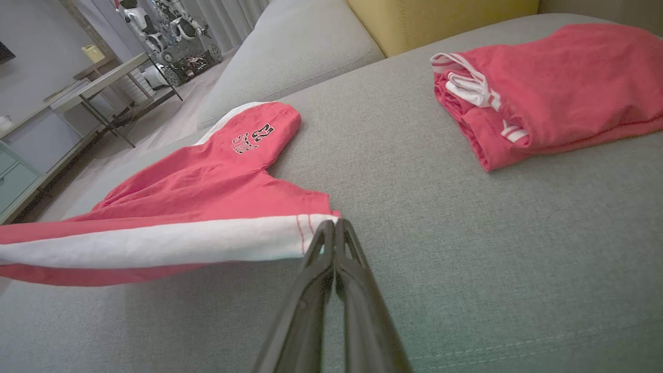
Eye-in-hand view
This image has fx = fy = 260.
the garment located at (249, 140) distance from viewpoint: 35.1 cm
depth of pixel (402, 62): 40.7 cm
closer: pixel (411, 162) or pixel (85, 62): pixel (411, 162)
